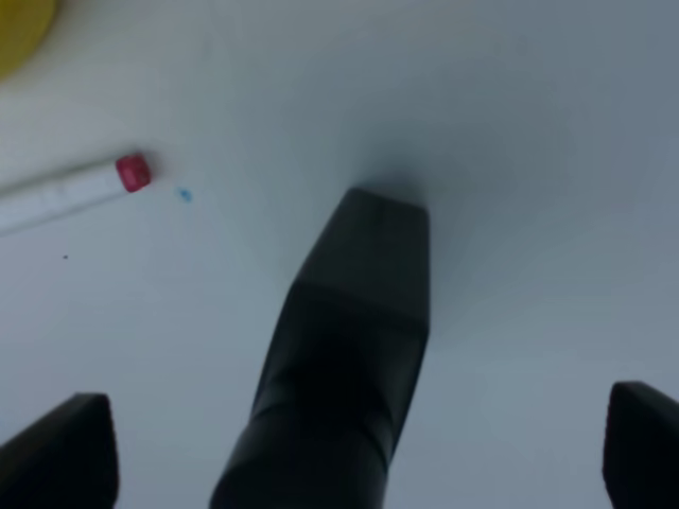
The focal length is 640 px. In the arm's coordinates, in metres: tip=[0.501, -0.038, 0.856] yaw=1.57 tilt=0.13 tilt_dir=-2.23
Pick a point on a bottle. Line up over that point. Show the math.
Bottle: at (340, 361)
Going straight down, the gripper lands at: (363, 419)
Error right in the image ≈ -0.006 m
Error up in the image ≈ 0.003 m
Image right, in the arm's axes = (cos(yaw), sin(yaw)) = (cos(1.57), sin(1.57)) = (0.001, 1.000)
Image up, in the arm's axes = (-sin(yaw), cos(yaw)) = (-1.000, 0.001)
Move = error right * image right + error up * image up = -0.006 * (0.001, 1.000) + 0.003 * (-1.000, 0.001) = (-0.003, -0.006) m
Target = tip + move = (0.501, -0.038) + (-0.003, -0.006) = (0.498, -0.044) m
Distance to move = sqrt((-0.003)^2 + (-0.006)^2) = 0.007 m
Already lined up (within 0.02 m)? 0.007 < 0.02, so yes
